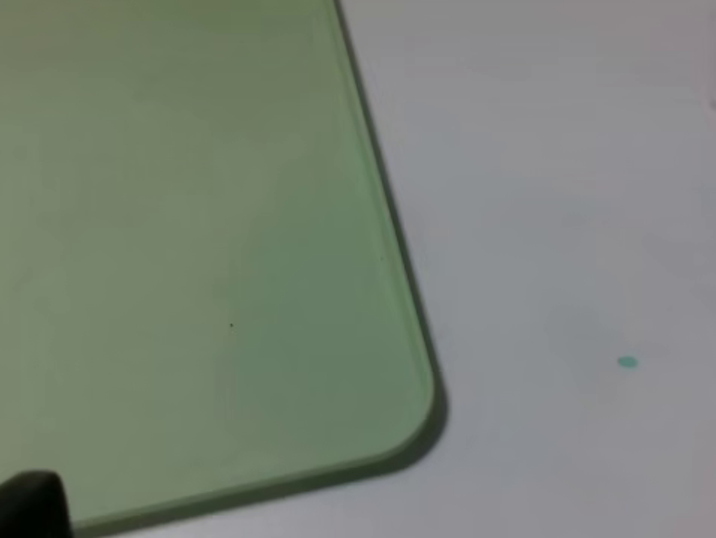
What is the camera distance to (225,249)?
46.4cm

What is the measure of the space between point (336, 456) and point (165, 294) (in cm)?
12.3

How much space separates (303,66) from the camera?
53.7 centimetres

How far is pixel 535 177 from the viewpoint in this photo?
0.476 m

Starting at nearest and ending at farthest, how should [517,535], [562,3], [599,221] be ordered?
[517,535]
[599,221]
[562,3]

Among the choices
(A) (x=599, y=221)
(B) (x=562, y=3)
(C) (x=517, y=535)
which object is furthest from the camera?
(B) (x=562, y=3)

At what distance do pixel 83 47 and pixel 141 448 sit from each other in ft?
0.882

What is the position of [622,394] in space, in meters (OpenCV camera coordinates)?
(0.118, 0.056, 0.399)

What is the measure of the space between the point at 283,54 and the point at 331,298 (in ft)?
0.577

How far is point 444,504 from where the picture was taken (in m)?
0.377

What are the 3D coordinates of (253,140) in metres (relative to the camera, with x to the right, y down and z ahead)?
(-0.057, -0.070, 0.506)

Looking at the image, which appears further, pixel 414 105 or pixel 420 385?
pixel 414 105

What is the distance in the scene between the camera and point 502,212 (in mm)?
465

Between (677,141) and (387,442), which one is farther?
(677,141)

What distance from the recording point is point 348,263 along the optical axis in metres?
0.453

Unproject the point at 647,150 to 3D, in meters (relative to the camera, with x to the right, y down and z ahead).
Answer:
(0.154, -0.063, 0.481)

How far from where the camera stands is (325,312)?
43.7 cm

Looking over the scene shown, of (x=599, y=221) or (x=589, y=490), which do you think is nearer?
(x=589, y=490)

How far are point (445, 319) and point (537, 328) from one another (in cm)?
4.3

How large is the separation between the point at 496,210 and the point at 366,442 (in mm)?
144

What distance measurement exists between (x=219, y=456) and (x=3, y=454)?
3.74 inches

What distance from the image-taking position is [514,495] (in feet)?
1.236

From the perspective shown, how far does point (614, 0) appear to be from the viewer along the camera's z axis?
55.1 centimetres
